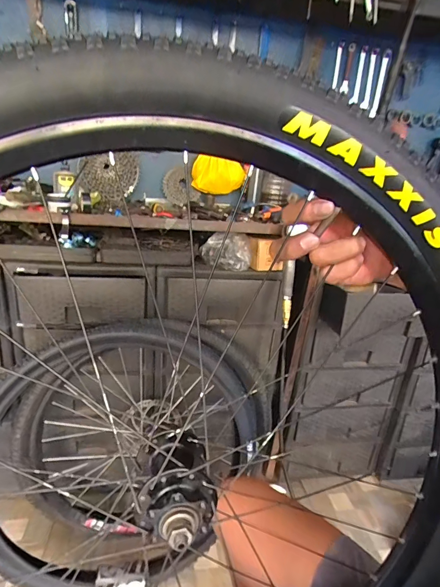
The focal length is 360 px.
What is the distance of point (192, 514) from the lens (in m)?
0.272

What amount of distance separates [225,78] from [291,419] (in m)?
1.140

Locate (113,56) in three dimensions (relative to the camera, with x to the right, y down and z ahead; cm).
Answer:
(-6.7, -14.8, 22.4)

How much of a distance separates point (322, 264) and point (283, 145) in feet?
0.348

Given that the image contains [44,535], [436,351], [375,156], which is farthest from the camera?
[44,535]

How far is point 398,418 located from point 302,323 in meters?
0.532

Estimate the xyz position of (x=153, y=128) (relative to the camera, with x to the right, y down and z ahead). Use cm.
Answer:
(-4.7, -11.6, 25.1)

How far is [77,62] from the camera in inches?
8.74

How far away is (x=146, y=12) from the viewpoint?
3.248 ft

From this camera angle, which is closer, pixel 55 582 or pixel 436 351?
pixel 436 351

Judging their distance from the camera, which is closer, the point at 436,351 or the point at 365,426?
the point at 436,351

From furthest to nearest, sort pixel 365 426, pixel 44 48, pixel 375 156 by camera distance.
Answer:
pixel 365 426, pixel 375 156, pixel 44 48

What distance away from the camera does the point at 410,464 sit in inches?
53.21

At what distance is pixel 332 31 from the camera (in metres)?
0.978

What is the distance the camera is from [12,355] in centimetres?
95.2

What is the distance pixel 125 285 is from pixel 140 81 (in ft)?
2.339

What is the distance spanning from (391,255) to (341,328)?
66.8 centimetres

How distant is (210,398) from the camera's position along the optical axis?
1074 millimetres

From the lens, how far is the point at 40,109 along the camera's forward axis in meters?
0.231

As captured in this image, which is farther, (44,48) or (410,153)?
(410,153)

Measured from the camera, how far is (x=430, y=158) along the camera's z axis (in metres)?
1.368

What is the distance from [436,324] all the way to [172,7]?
105.5 centimetres

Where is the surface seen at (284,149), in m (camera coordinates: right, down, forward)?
(0.049, -0.110, 0.274)
